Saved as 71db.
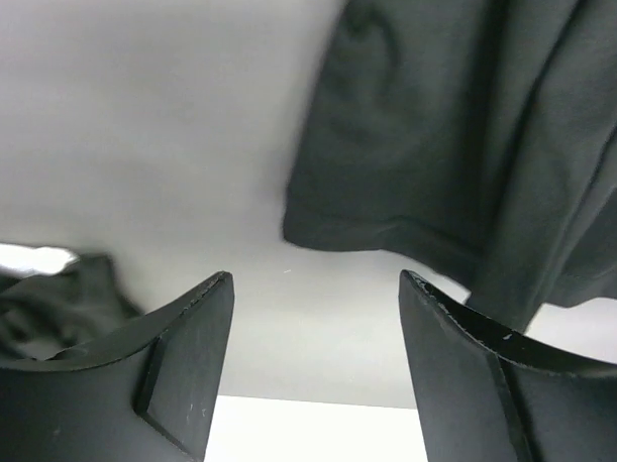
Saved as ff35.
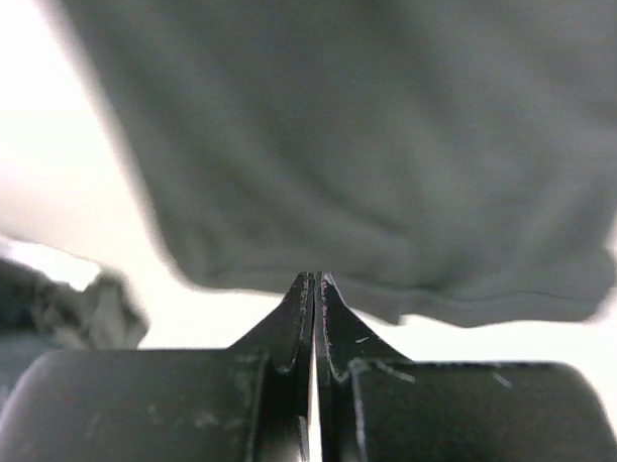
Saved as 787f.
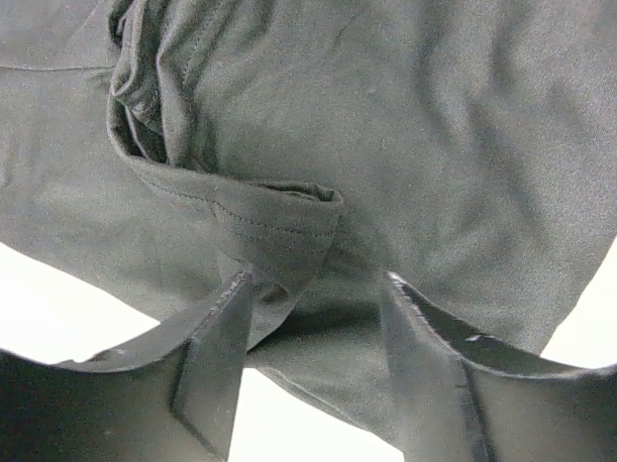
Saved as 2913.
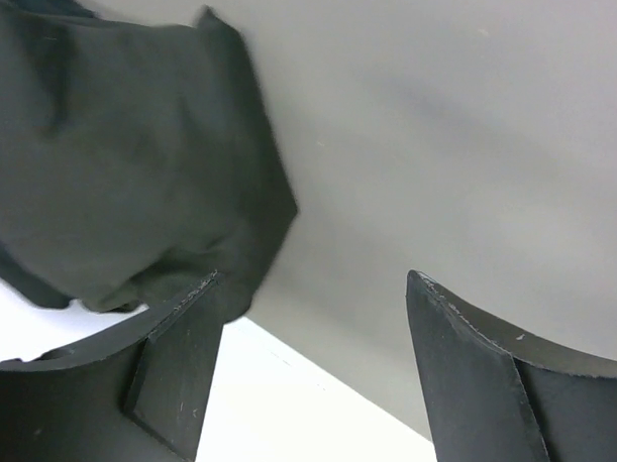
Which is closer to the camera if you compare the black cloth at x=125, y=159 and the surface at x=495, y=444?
the surface at x=495, y=444
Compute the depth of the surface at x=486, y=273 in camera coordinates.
0.225 m
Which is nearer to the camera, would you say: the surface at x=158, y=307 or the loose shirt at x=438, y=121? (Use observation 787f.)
the loose shirt at x=438, y=121
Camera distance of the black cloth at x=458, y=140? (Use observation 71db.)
0.143 m
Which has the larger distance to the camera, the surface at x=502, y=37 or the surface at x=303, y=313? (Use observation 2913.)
the surface at x=303, y=313
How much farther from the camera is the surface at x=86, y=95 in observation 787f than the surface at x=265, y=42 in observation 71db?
0.053 m
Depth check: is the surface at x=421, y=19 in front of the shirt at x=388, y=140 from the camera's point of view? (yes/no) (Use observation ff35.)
yes
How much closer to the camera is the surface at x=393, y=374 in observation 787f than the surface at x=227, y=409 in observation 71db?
0.210 m
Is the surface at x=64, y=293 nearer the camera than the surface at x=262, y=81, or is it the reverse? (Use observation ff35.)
the surface at x=262, y=81
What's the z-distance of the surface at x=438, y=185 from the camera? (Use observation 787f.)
0.138 m
